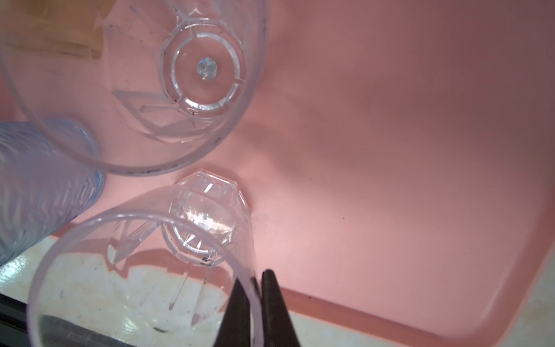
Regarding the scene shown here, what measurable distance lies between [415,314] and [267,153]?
6.27 inches

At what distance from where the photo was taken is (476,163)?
16.4cm

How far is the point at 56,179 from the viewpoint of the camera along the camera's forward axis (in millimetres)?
120

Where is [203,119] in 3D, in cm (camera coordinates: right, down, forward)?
(-5.2, -3.5, 15.1)

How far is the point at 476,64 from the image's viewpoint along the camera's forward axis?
5.85 inches

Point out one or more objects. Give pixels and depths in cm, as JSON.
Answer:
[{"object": "tray", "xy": [398, 134], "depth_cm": 15.8}]

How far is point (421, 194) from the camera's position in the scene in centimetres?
16.9

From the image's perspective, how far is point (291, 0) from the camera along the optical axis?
135 mm

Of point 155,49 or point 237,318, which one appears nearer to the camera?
point 237,318

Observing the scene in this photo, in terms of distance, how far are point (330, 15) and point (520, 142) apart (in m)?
0.14

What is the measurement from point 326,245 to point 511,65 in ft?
0.52

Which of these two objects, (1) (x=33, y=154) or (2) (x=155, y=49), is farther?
(2) (x=155, y=49)

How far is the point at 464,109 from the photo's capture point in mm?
155

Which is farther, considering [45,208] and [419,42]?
[419,42]

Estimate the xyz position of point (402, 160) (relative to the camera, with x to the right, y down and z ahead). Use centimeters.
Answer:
(8.3, -0.9, 16.3)

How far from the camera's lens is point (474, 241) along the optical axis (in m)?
0.18

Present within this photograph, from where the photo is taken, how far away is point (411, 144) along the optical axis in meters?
0.16

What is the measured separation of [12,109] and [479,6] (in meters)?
0.32
